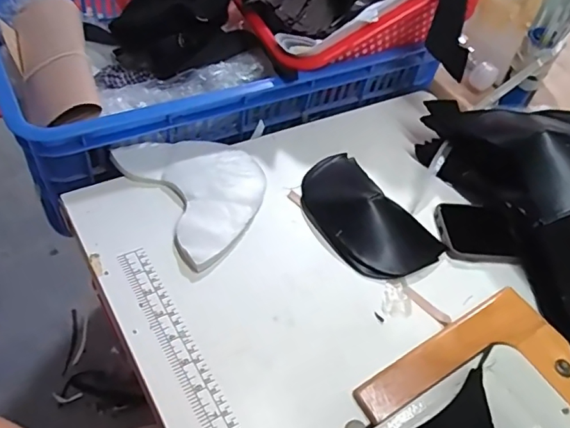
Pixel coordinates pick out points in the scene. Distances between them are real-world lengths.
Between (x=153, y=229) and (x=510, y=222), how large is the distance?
1.257 feet

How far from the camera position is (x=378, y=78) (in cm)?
71.2

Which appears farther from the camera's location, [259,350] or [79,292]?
[79,292]

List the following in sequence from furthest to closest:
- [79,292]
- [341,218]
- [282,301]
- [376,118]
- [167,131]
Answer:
[79,292]
[376,118]
[167,131]
[341,218]
[282,301]

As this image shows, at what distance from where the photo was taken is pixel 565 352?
44.8 centimetres

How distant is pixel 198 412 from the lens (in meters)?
0.40

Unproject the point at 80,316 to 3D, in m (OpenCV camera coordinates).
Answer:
(-0.486, 0.243, 1.201)

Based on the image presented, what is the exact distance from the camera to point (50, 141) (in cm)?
49.8

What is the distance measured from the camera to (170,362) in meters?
0.42

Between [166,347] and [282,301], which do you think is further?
[282,301]

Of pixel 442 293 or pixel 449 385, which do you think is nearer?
pixel 449 385

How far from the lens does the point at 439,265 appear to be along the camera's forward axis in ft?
1.73

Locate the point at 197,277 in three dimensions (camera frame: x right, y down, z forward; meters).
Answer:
(-0.083, 0.060, 0.477)

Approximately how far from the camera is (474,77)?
760mm

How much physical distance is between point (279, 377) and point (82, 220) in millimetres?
248

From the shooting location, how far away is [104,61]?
0.69 meters

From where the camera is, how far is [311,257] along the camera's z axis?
51.8 centimetres

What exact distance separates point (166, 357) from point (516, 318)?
31.7 centimetres

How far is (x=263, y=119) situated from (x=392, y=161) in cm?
17.2

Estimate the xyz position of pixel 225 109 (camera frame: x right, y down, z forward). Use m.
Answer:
(-0.071, -0.123, 0.595)

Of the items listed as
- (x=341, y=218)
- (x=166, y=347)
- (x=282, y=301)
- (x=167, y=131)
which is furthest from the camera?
(x=167, y=131)

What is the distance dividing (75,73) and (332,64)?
0.31m

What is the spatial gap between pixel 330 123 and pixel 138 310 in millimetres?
354
